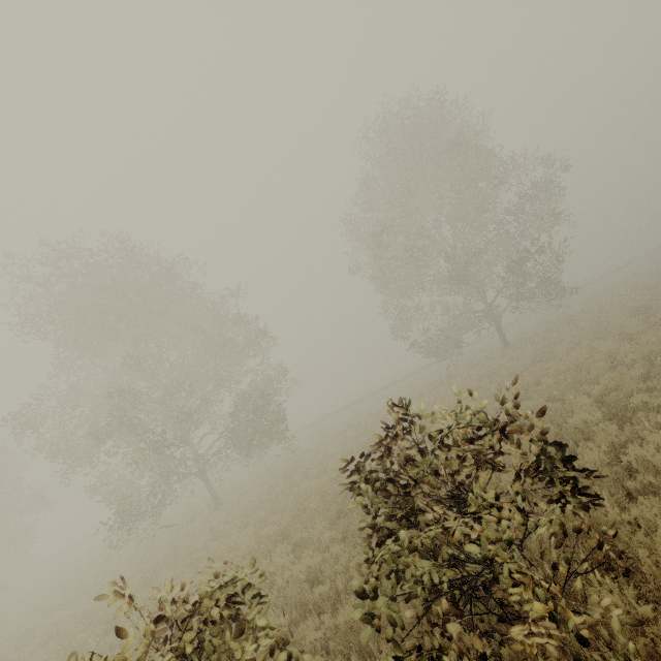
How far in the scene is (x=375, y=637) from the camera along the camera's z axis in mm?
5191

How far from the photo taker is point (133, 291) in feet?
59.2

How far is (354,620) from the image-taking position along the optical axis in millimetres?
2938

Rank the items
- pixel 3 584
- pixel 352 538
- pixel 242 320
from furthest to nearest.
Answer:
pixel 3 584 → pixel 242 320 → pixel 352 538

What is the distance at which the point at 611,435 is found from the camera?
21.2 feet

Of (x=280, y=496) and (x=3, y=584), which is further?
(x=3, y=584)

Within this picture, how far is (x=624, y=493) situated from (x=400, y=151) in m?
20.3

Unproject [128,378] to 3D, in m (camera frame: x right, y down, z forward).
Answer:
(-12.92, 3.07, 21.14)

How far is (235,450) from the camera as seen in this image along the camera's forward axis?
67.4 ft

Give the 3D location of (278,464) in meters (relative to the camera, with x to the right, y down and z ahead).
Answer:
(-3.99, 10.22, 25.27)

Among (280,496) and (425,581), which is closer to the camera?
(425,581)

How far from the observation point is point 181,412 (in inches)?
674

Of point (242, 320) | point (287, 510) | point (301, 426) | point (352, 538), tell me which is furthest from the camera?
point (301, 426)

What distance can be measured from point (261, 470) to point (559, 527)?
23.9 metres

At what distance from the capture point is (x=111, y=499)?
15047 mm

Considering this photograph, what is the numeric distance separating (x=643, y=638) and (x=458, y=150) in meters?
20.6

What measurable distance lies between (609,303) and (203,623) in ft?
93.1

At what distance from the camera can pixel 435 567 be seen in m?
3.26

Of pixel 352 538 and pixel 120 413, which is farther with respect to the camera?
pixel 120 413

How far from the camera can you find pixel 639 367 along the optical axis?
9109 mm

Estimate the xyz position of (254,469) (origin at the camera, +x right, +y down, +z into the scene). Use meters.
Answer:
(-6.33, 11.59, 27.58)
